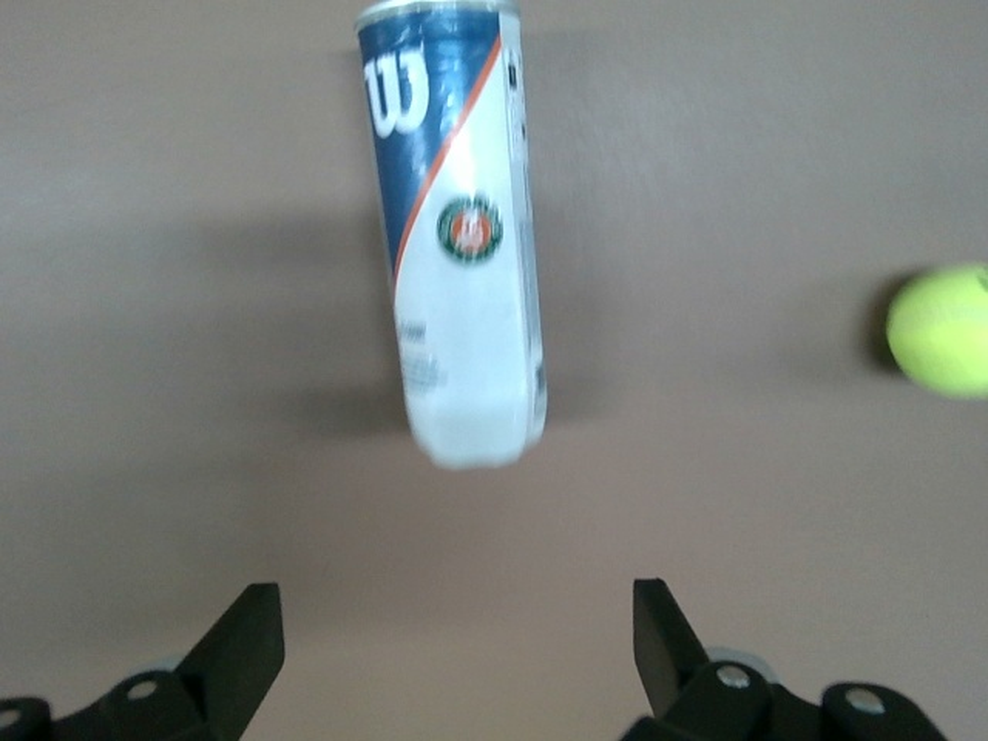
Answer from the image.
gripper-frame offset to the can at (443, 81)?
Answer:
left: 0.4 in, up: 6.9 in, forward: 4.5 in
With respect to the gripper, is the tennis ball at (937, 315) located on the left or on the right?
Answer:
right
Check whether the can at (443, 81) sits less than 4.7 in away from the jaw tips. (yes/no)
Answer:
no
